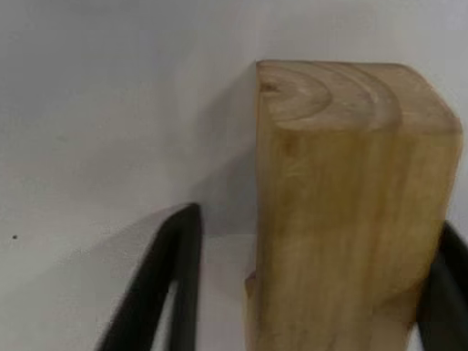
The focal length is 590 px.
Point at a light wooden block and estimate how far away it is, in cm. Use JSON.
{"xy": [359, 138], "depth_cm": 8.0}
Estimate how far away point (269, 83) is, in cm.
9.7
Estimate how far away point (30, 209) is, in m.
0.123
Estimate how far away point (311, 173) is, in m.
0.083
